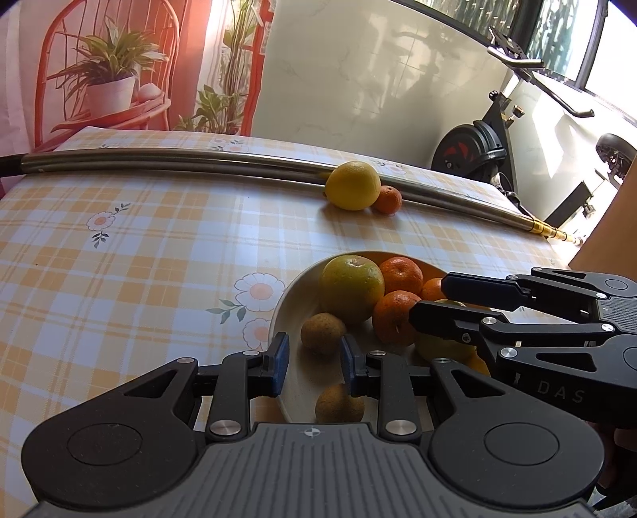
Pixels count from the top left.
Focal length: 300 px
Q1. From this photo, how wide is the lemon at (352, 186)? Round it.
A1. 2 inches.

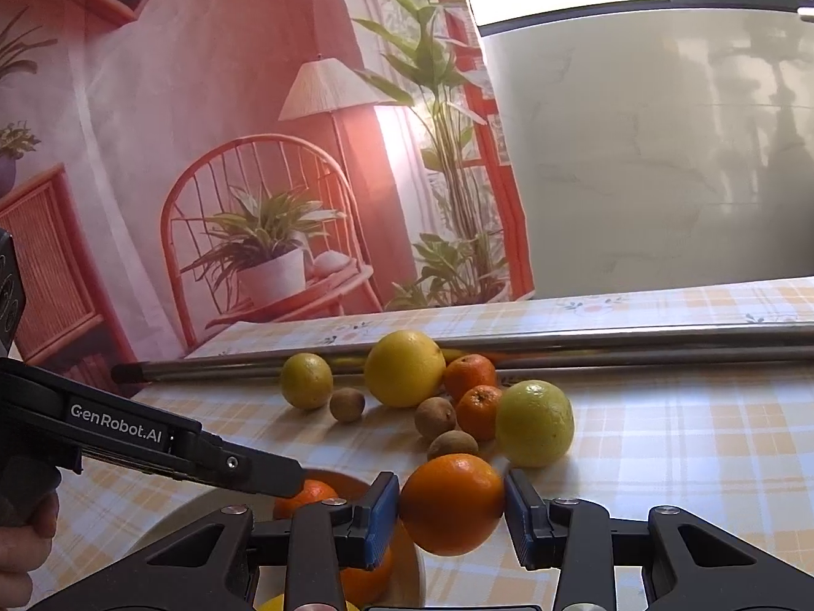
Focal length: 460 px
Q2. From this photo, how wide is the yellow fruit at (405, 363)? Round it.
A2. 2 inches.

